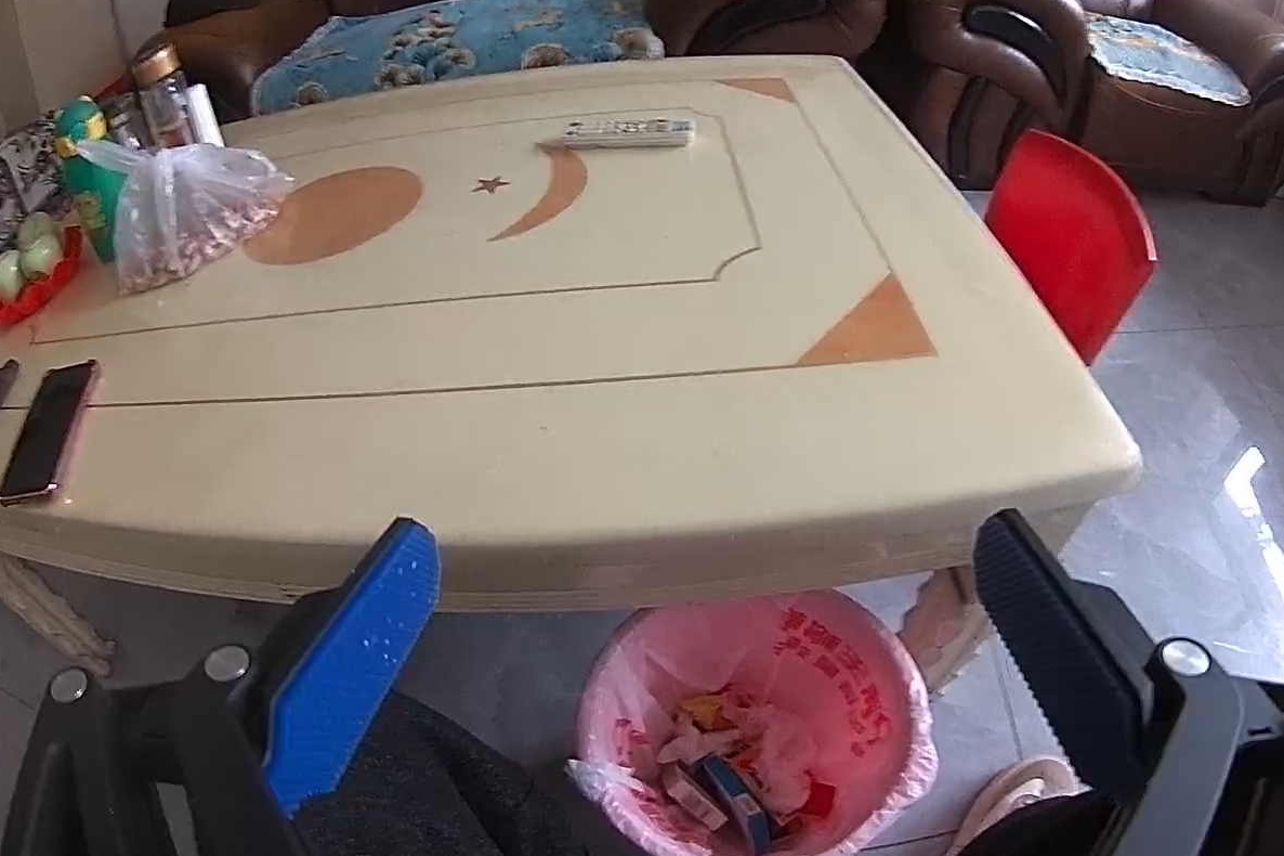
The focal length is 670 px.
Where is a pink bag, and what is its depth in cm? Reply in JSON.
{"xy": [816, 660], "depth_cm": 55.5}
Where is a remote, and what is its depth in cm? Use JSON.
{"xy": [659, 131], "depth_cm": 68.6}
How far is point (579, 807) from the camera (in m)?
0.59
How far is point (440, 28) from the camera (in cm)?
128.2
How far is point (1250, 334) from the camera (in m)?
1.18
